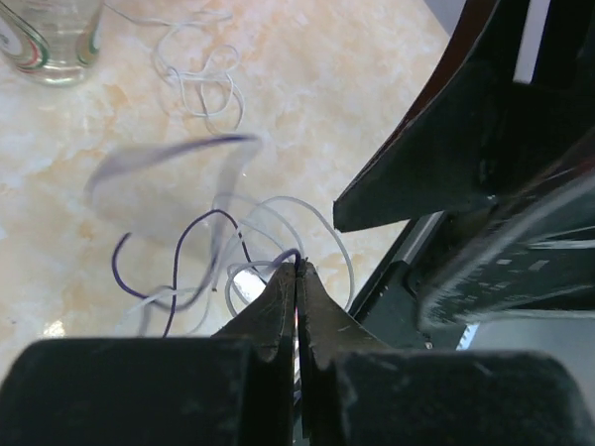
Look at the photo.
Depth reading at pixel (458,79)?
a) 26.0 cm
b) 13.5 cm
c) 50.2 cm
b
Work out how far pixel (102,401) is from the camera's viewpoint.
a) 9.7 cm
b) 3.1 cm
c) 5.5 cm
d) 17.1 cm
b
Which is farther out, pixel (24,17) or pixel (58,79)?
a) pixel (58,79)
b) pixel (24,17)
a
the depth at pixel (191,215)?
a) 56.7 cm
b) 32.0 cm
b
